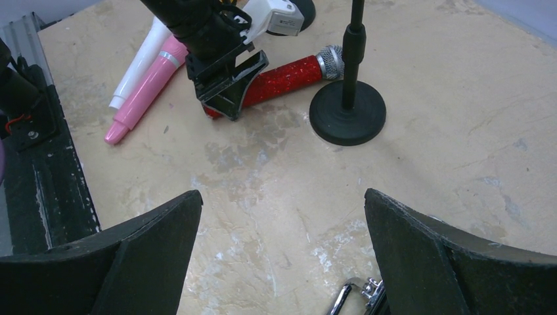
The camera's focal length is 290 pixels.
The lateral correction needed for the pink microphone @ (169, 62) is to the left.
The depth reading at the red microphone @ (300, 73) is 42.3 centimeters.
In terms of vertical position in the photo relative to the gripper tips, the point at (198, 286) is further down.
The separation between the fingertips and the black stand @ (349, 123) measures 27.6 centimeters.
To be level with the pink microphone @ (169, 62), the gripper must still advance 36.6 centimeters.
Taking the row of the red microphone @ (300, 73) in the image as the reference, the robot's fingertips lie below it.
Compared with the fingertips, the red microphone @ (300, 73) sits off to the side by 2.7 centimeters to the right.
